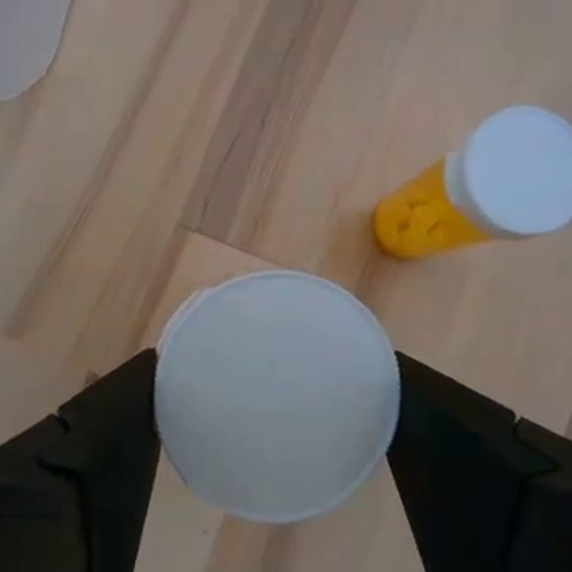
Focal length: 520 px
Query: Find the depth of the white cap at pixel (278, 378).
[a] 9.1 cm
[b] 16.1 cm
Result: a
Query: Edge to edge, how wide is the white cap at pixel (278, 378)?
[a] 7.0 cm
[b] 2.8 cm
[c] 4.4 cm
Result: c
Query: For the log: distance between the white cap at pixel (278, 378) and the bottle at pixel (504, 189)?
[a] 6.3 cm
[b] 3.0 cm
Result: a
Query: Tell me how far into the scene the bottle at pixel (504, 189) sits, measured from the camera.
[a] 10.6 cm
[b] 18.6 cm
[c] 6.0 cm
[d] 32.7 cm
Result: a
